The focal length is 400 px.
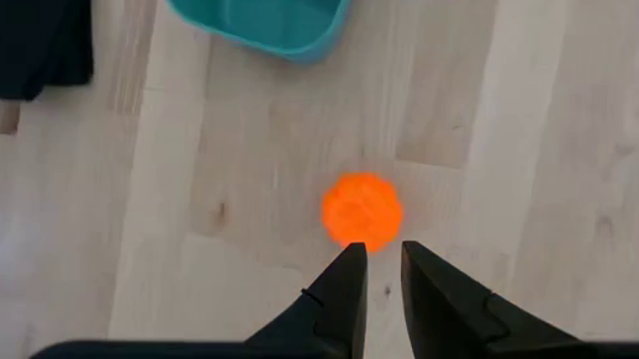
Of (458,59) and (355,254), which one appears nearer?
(355,254)

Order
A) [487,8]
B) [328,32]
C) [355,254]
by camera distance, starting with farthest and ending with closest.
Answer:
[487,8]
[328,32]
[355,254]

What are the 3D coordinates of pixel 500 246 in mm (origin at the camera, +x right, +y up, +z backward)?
(132, -48, -280)

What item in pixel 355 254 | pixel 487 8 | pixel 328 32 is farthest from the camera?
pixel 487 8

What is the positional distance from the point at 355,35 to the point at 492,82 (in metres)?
0.105

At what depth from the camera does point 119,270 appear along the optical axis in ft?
1.044

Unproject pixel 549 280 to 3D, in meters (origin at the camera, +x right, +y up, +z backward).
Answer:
(0.167, -0.073, -0.276)

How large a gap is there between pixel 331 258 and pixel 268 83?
0.457ft

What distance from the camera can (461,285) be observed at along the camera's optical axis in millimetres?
74

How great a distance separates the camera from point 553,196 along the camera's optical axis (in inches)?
10.82

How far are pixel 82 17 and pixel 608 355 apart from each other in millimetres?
357

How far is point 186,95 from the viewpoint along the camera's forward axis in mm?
309

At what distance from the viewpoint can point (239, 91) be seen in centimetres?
30.4

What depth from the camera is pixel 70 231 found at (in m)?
0.323

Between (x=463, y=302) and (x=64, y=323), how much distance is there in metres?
0.357

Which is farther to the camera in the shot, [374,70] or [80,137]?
[80,137]

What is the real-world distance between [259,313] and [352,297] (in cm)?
25.3

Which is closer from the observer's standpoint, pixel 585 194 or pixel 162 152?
pixel 585 194

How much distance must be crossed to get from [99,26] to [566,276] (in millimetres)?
398

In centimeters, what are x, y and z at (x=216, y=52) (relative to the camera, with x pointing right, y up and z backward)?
(-7.7, 9.6, -30.6)

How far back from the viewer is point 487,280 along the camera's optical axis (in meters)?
0.282

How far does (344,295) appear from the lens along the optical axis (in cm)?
7.0

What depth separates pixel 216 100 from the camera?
12.07 inches
